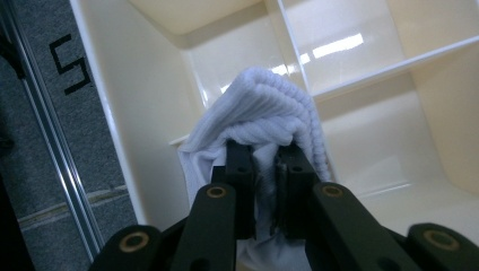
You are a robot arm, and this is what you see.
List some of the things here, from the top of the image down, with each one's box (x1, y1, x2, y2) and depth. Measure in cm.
- white plastic divided bin: [71, 0, 479, 244]; 12.5 cm
- shiny metal rod: [0, 0, 104, 262]; 88.4 cm

